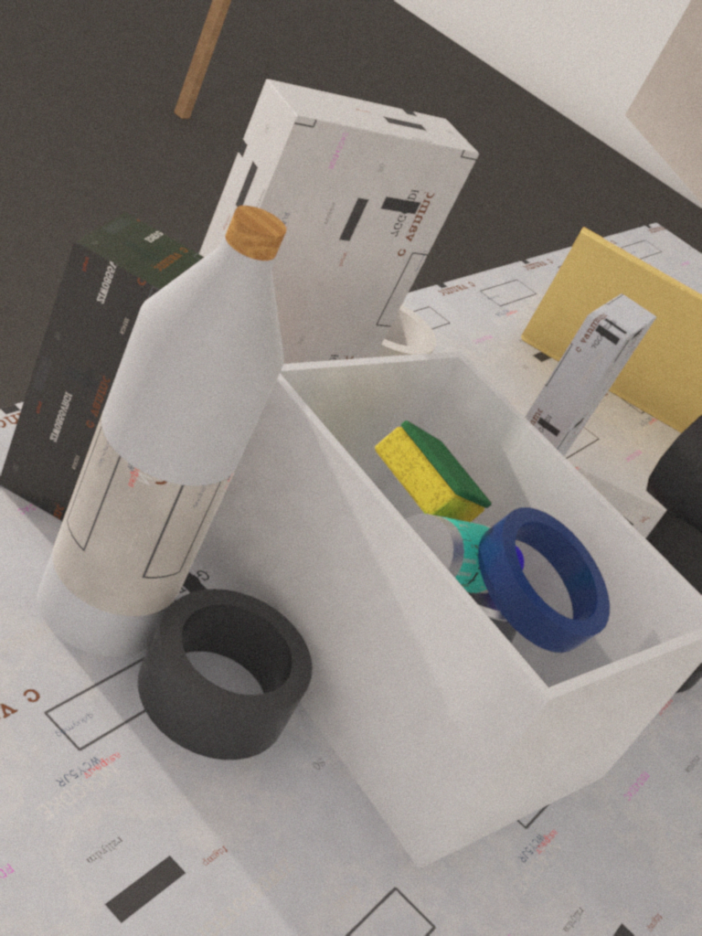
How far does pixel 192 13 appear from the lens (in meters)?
4.47

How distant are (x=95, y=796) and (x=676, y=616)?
0.40 metres

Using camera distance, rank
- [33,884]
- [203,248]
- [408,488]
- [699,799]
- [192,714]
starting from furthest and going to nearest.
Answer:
[203,248] > [699,799] > [408,488] > [192,714] > [33,884]

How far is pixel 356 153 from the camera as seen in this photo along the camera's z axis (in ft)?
3.05

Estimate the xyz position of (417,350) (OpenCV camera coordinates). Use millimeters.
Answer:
(66, -117, 1185)

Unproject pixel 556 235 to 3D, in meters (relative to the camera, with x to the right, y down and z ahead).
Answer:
(0.733, -0.831, 4.232)

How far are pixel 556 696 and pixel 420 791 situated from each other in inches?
5.14

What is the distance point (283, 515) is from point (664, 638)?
27.9 centimetres

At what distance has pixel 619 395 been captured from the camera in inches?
55.34

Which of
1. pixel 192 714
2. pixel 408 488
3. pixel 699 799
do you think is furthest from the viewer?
pixel 699 799

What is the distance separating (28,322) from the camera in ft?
8.24

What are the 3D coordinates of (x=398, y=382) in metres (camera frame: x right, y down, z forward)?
(0.036, -0.065, 0.908)

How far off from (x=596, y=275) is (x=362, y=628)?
64.7cm

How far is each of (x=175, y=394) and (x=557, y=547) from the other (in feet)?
1.03

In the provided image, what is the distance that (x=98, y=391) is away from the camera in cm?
79.8

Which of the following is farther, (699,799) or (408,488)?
(699,799)

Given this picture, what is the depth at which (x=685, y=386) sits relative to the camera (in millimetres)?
1337

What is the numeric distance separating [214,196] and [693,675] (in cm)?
262.2

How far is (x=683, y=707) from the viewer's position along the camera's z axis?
1.00 metres

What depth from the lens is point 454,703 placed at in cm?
71.3

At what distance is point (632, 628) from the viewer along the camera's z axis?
2.774 feet

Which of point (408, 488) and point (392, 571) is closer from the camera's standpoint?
point (392, 571)

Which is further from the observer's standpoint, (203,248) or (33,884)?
(203,248)
